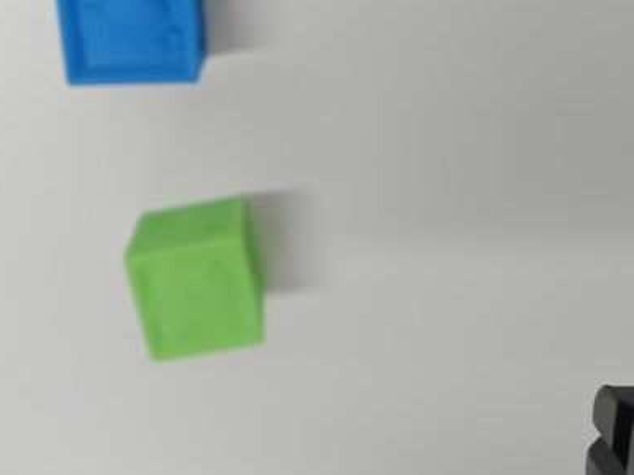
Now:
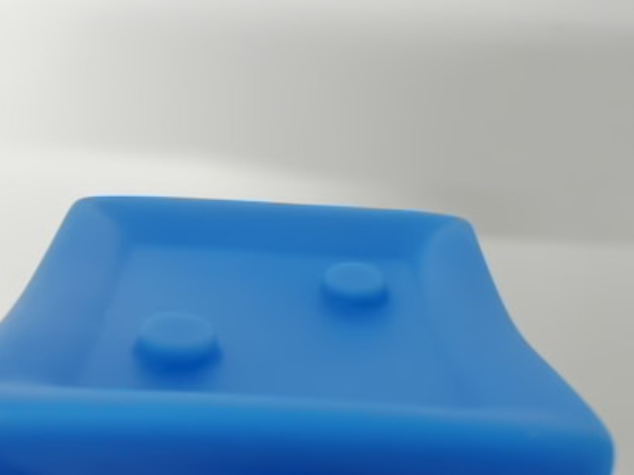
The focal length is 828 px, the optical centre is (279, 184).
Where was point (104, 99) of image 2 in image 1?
[49, 30]
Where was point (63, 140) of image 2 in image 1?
[29, 58]
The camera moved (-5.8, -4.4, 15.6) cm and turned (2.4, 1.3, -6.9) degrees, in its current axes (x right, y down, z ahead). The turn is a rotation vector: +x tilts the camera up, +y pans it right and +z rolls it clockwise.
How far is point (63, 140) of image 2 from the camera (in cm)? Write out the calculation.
In image 1: (29, 58)
Lens distortion: small
Corrected for the turn = (29, 58) rotated by (-2.4, -1.3, 6.9) degrees = (25, 62)
Disparity in y = 62 - 140 = -78 px
Pixels from centre = 62 - 184 = -122 px
Depth = (focal length * move down - pixels from centre * move ahead) / disparity = (828 * (-4.4) - (-122) * 15.6) / (-78) = (-3643.2 - (-1903.2)) / (-78) = -1740 / (-78) = 22.3 cm
